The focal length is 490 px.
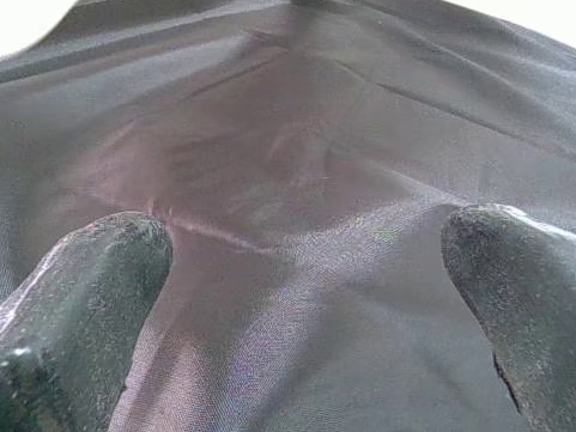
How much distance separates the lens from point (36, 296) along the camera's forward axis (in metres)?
0.066

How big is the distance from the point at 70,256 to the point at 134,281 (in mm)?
14

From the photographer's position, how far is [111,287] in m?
0.076

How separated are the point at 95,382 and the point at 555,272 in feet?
0.236

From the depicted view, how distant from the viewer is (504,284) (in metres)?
0.084

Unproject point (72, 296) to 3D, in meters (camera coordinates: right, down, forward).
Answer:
(-0.030, 0.011, 0.067)

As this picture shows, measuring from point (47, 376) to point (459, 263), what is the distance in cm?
7.3

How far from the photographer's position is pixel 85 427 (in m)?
0.070

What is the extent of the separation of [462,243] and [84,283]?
0.068 m

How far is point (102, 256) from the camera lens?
2.94 inches

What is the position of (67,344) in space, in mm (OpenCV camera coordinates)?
(-29, 17, 63)

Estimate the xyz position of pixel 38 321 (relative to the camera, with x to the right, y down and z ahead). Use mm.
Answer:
(-32, 13, 61)

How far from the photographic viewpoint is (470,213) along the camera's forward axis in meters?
0.095

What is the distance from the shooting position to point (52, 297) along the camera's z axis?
0.215 ft

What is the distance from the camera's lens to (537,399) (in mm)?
75

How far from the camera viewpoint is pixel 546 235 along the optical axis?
8.0cm
